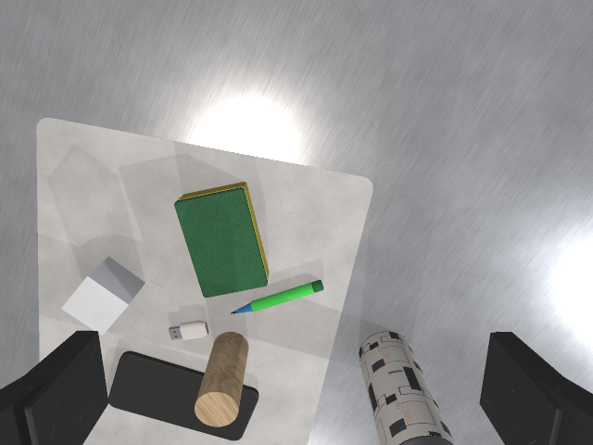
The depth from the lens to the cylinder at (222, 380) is 0.332 metres.
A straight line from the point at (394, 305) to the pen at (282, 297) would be 0.111 metres long.
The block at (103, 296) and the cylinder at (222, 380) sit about 0.123 metres from each other.
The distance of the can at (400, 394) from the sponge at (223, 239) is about 0.189 metres.
